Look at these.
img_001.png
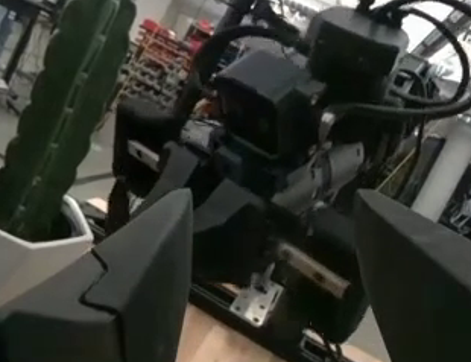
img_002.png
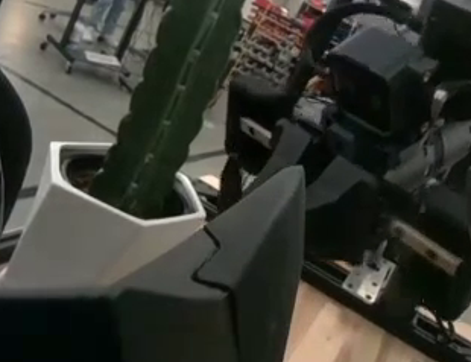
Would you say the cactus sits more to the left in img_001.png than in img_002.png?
Yes.
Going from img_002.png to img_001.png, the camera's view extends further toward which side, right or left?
Right.
